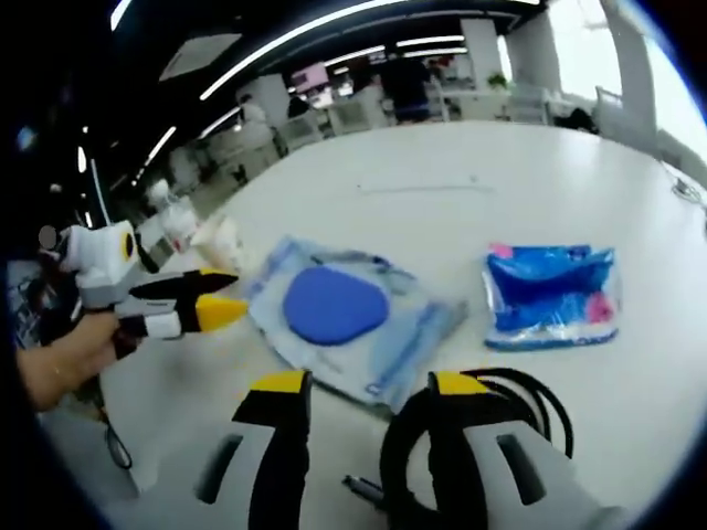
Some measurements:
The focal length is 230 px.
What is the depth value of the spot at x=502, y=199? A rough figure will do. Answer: 27 centimetres
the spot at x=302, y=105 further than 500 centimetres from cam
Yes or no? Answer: No
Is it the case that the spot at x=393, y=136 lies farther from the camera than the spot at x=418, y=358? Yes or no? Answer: Yes
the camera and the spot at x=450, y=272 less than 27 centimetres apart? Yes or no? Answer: Yes
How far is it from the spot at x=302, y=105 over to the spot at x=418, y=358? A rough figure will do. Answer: 301 centimetres
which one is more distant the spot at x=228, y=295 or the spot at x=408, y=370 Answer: The spot at x=228, y=295
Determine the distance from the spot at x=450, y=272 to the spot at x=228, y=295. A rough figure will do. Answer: 27 centimetres
